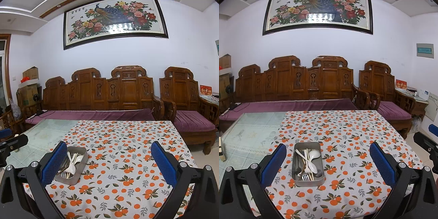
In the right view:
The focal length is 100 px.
The white spoon @ (314, 154) has a depth from the camera of 18 inches.
The camera is separated from the metal tray @ (309, 181) by 11 inches.
The distance from the camera to the orange-patterned tablecloth @ (345, 135) is 24 inches.
